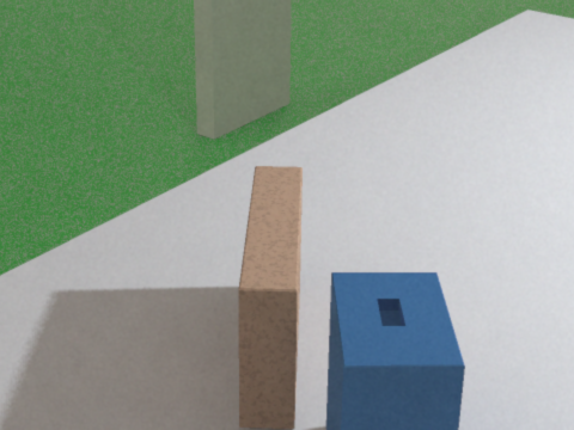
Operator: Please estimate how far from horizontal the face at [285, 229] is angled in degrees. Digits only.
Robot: 0
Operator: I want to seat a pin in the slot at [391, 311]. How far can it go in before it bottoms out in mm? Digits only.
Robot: 6
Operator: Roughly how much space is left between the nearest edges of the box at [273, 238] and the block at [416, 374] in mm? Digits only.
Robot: 14
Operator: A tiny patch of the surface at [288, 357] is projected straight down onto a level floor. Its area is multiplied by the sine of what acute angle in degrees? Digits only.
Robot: 0
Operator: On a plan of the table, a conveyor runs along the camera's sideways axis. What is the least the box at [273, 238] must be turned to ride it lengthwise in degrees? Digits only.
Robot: 88
